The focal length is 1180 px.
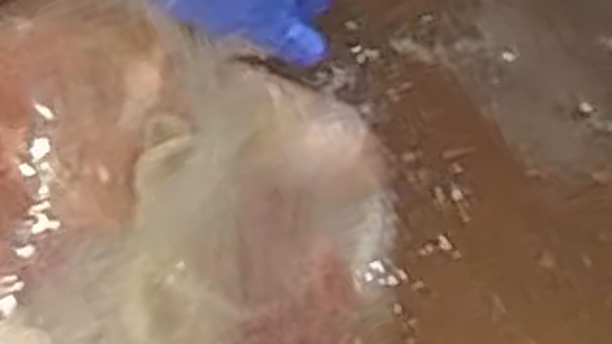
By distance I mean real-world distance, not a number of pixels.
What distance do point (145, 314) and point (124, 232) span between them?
0.046 meters

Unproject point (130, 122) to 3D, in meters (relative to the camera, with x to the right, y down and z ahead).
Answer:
(-0.100, -0.028, 0.665)

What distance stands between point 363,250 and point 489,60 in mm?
142

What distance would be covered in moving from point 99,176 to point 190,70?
0.257 ft

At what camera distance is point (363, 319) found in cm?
69.0

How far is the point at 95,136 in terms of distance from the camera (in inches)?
25.96

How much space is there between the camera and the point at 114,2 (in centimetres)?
66.0

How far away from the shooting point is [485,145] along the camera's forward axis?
724mm

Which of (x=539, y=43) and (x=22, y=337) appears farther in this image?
(x=539, y=43)

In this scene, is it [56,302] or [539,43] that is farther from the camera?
[539,43]

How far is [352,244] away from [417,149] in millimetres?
74

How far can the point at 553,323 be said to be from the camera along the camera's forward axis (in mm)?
687

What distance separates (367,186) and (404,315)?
0.081 meters

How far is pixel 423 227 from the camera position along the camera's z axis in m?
0.713

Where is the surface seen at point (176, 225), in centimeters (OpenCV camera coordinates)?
(-7.1, 2.9, 64.7)

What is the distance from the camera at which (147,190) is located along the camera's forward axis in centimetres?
66.3

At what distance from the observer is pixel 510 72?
0.728 metres

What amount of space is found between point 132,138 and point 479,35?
230 millimetres

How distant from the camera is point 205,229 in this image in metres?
0.648

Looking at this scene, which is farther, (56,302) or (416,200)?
(416,200)

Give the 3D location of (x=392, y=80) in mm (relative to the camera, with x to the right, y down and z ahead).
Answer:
(54, -57, 738)
